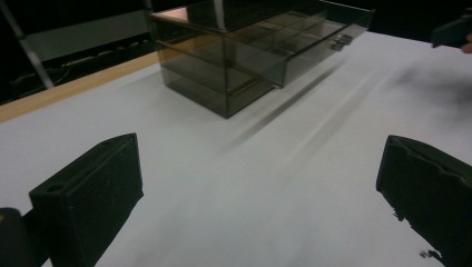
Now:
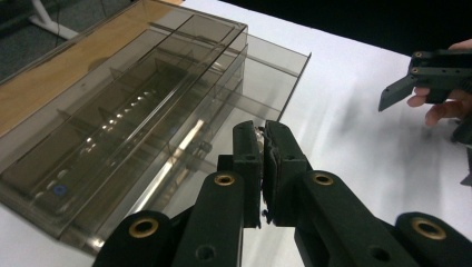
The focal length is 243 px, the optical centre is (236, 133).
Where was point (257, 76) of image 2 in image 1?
hidden
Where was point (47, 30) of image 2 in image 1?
hidden
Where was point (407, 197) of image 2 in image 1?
[460, 120]
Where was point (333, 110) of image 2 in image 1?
[392, 72]
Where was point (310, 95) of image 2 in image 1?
[372, 63]
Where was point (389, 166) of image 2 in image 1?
[442, 103]
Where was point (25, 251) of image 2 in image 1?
[170, 104]
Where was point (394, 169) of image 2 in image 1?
[448, 105]
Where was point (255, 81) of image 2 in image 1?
hidden
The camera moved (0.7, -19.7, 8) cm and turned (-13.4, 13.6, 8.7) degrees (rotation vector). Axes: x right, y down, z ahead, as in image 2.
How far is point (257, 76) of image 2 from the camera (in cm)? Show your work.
Match in image 1: hidden, so can't triangulate
Estimated depth ~ 36.1 cm
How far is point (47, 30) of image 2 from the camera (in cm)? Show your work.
Match in image 1: hidden, so can't triangulate
Estimated depth ~ 139.0 cm
